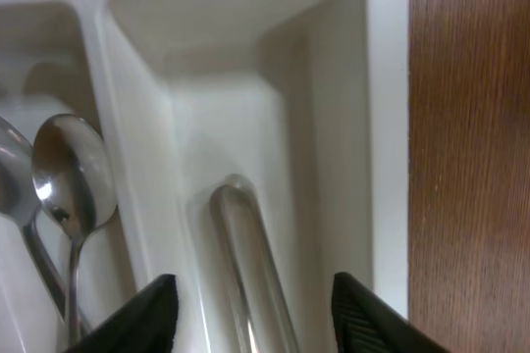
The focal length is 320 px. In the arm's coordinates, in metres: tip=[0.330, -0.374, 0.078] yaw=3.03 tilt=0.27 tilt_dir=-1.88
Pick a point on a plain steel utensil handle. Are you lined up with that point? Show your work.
Plain steel utensil handle: pixel (235, 210)
Going straight down, the gripper lands at: (248, 210)
Offset right in the image ≈ -0.007 m
Offset up in the image ≈ 0.000 m
Image right, in the arm's axes = (cos(yaw), sin(yaw)) = (cos(3.03), sin(3.03)) = (-0.994, 0.111)
Image up, in the arm's axes = (-sin(yaw), cos(yaw)) = (-0.111, -0.994)
Move = offset right · image right + offset up · image up = -0.007 · (-0.994, 0.111) + 0.000 · (-0.111, -0.994) = (0.007, -0.001) m
New position = tip + move = (0.330, -0.374) + (0.007, -0.001) = (0.337, -0.375) m
Length of the move = √(0.007² + (-0.001)²) = 0.007 m
Lined up (within 0.02 m)? 0.007 < 0.02, so yes
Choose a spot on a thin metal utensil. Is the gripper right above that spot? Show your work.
Thin metal utensil: pixel (72, 175)
Going straight down, the gripper lands at: (248, 210)
Offset right in the image ≈ -0.079 m
Offset up in the image ≈ 0.024 m
Image right, in the arm's axes = (cos(yaw), sin(yaw)) = (cos(3.03), sin(3.03)) = (-0.994, 0.111)
Image up, in the arm's axes = (-sin(yaw), cos(yaw)) = (-0.111, -0.994)
Move = offset right · image right + offset up · image up = -0.079 · (-0.994, 0.111) + 0.024 · (-0.111, -0.994) = (0.076, -0.033) m
New position = tip + move = (0.330, -0.374) + (0.076, -0.033) = (0.406, -0.407) m
Length of the move = √(0.076² + (-0.033)²) = 0.083 m
Lined up (within 0.02 m)? 0.083 ≥ 0.02, so no
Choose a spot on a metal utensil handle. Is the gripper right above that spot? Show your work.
Metal utensil handle: pixel (238, 187)
Going straight down, the gripper lands at: (248, 210)
Offset right in the image ≈ -0.005 m
Offset up in the image ≈ 0.012 m
Image right, in the arm's axes = (cos(yaw), sin(yaw)) = (cos(3.03), sin(3.03)) = (-0.994, 0.111)
Image up, in the arm's axes = (-sin(yaw), cos(yaw)) = (-0.111, -0.994)
Move = offset right · image right + offset up · image up = -0.005 · (-0.994, 0.111) + 0.012 · (-0.111, -0.994) = (0.004, -0.012) m
New position = tip + move = (0.330, -0.374) + (0.004, -0.012) = (0.334, -0.386) m
Length of the move = √(0.004² + (-0.012)²) = 0.013 m
Lined up (within 0.02 m)? 0.013 < 0.02, so yes
